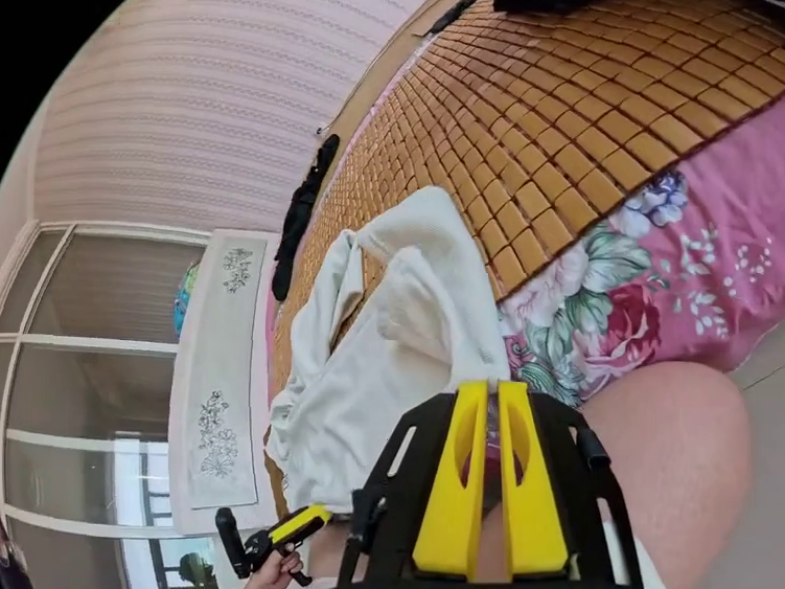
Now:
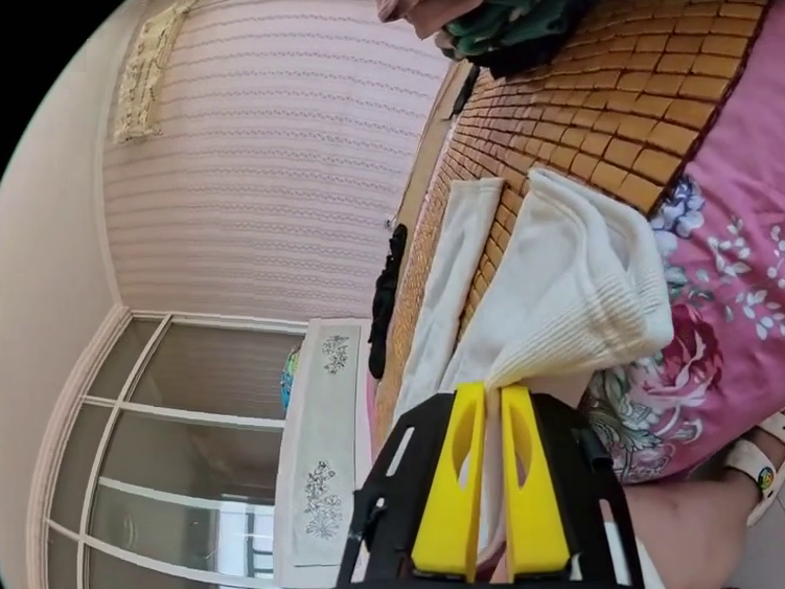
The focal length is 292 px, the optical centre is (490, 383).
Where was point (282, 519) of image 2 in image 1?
[177, 457]
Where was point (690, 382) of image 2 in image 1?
[624, 356]
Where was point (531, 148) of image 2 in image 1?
[515, 88]
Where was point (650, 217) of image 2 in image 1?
[629, 195]
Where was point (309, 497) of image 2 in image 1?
[203, 431]
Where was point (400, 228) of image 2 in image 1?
[333, 139]
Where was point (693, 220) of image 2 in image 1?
[671, 213]
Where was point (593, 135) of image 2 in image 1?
[591, 99]
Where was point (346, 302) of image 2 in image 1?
[256, 213]
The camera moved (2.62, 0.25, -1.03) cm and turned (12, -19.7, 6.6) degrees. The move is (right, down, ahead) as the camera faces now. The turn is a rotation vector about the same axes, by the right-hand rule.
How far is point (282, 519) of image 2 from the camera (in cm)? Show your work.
In image 1: (177, 457)
Lens distortion: too large to triangulate
Depth by eye ≈ 104.8 cm
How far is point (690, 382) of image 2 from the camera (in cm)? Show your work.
In image 1: (624, 356)
Lens distortion: too large to triangulate
Depth by eye ≈ 14.4 cm
